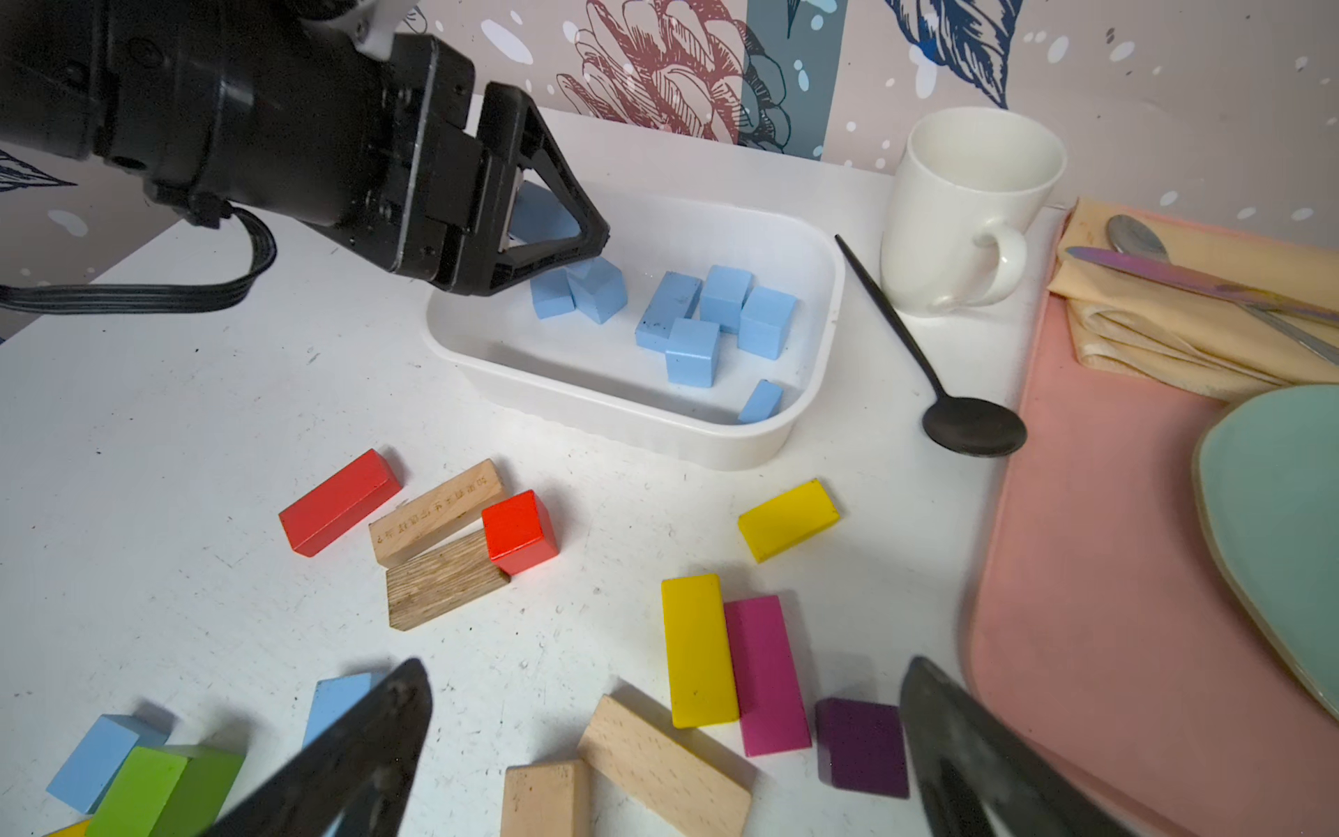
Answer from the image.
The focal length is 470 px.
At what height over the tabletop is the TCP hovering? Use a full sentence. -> To bring its tips level with the tabletop, the hand must descend 15.2 cm.
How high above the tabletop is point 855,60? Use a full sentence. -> Measured up from the tabletop, point 855,60 is at 6.4 cm.
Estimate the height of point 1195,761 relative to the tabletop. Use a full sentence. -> Point 1195,761 is 0.0 cm above the tabletop.
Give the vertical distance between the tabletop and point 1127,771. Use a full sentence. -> Relative to the tabletop, the height of point 1127,771 is 0.0 cm.
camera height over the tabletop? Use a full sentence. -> The lens's height over the tabletop is 26.0 cm.
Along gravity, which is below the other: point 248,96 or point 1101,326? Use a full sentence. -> Of point 248,96 and point 1101,326, point 1101,326 is lower.
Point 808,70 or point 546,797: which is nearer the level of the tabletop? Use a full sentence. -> The one that's lower is point 546,797.
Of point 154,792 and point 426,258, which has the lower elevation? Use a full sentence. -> The one that's lower is point 154,792.
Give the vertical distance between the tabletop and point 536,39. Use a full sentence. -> Relative to the tabletop, the height of point 536,39 is 5.3 cm.
